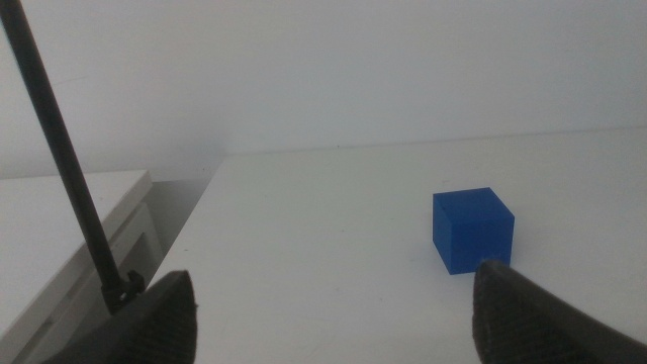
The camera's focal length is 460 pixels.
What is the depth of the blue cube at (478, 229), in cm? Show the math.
Real span ≈ 6.8 cm
Opposite edges: (433, 235), (512, 226)
Apparent span = √((512 - 433)² + (235 - 226)²) = 80 px
Distance = focal length × real span / apparent span = 460 × 6.8 / 80 = 39.1 cm
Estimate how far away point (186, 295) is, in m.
0.111
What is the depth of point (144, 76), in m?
0.616
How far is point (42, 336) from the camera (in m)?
0.417
